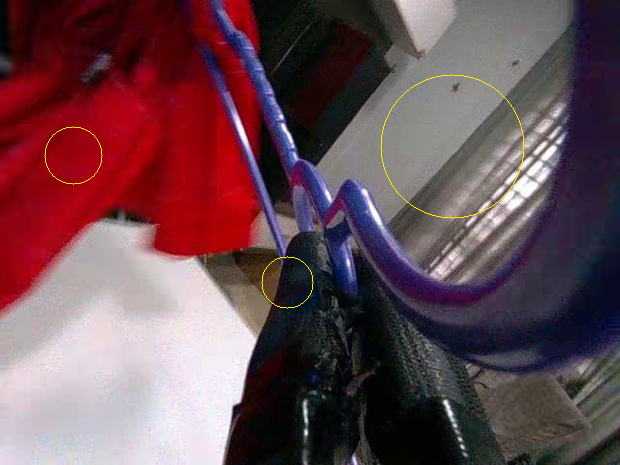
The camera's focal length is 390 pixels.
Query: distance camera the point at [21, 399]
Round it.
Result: ~12 inches.
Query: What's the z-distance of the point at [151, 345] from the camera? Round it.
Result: ~18 inches.
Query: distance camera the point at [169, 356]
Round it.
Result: ~18 inches.
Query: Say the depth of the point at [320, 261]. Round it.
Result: ~3 inches.
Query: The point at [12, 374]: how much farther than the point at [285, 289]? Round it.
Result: ~10 inches.
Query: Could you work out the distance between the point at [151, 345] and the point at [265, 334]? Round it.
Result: ~18 inches.
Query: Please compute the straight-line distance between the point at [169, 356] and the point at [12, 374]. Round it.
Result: ~6 inches.
